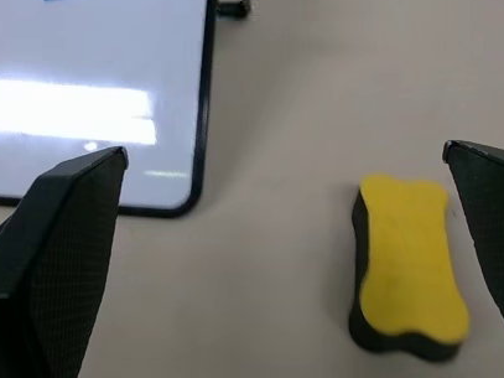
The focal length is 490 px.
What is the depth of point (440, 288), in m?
0.175
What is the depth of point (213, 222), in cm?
21.3
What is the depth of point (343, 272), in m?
0.200
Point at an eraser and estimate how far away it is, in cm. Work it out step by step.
Position in the image: (409, 267)
Endpoints: (408, 352), (414, 181)
Apparent size = sqrt((414 - 408)^2 + (352 - 181)^2) = 171 px
True size: about 6.7 cm
Depth = focal length * true size / apparent size = 490 * 6.7 / 171 = 19.2 cm
